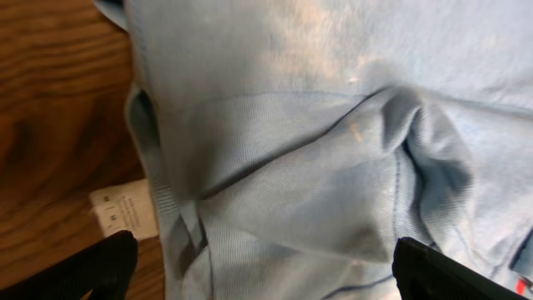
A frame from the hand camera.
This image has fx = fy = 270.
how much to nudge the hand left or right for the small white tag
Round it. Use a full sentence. To line the gripper up with the small white tag, it needs to move 6 cm left.
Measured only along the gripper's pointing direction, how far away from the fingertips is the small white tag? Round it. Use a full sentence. The forward distance from the fingertips along the tool axis to the small white tag is 2 cm.
